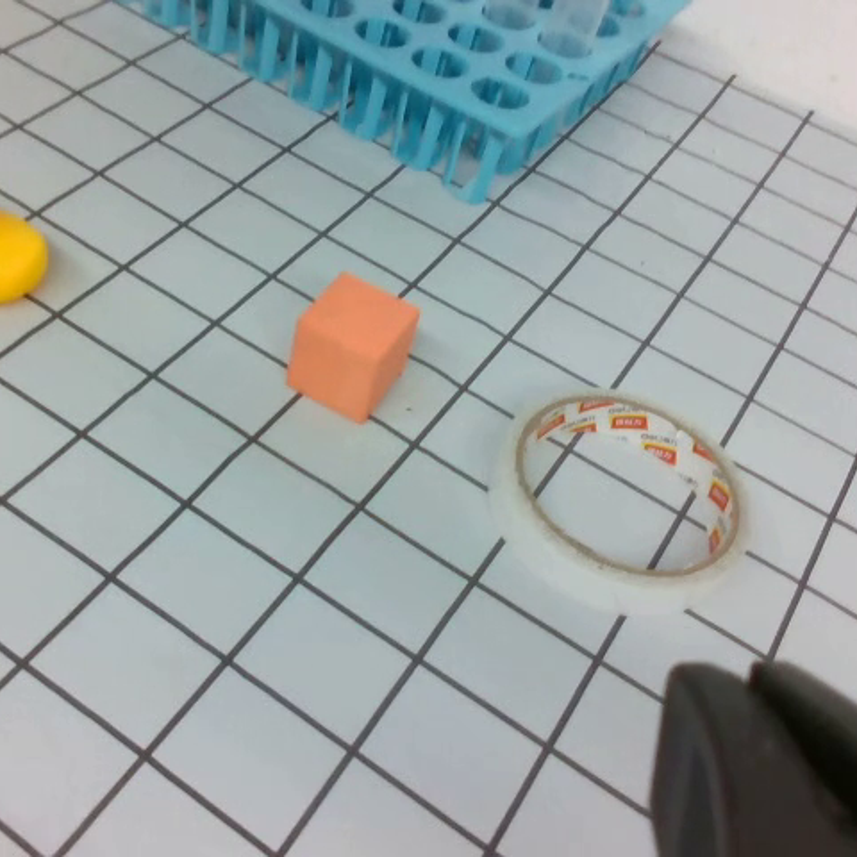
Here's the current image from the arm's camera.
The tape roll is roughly 91 mm across.
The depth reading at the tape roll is 420 mm.
